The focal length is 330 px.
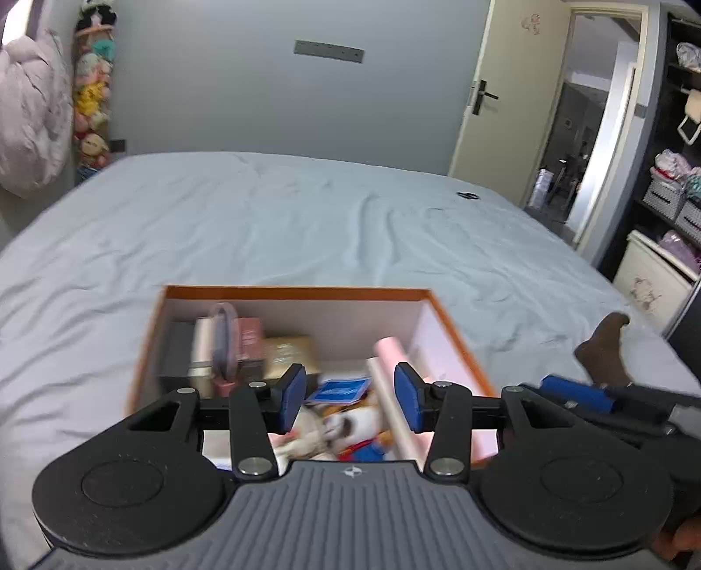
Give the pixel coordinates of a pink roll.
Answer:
(389, 373)

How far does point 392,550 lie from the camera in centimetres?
4.0

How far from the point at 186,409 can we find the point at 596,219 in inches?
88.41

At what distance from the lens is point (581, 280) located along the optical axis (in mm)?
799

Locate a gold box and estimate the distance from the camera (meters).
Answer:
[291, 350], 0.330 meters

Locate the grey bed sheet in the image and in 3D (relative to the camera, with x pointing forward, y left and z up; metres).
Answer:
(306, 219), at (0.717, 0.105, 0.170)

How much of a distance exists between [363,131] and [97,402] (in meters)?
1.912

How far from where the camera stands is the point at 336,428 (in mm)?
267

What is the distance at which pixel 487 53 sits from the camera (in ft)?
4.973

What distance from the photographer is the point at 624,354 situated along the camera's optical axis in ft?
1.751

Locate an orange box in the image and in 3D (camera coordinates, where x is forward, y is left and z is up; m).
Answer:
(298, 292), at (0.323, 0.055, 0.002)

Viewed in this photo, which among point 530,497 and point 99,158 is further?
point 99,158

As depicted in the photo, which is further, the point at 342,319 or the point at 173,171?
the point at 173,171

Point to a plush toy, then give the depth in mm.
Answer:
[350,428], 264 mm

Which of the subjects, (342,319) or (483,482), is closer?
(483,482)

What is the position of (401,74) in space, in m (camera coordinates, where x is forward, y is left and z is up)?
(1.605, -0.282, 1.296)

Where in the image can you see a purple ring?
(225, 342)

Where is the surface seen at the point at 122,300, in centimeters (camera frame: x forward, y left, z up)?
(40.1, 34.3, -0.8)

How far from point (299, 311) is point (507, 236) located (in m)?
0.807

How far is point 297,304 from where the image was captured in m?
0.331

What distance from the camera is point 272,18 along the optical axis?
1283 millimetres

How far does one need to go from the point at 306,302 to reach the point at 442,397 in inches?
9.56

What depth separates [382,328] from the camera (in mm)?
379
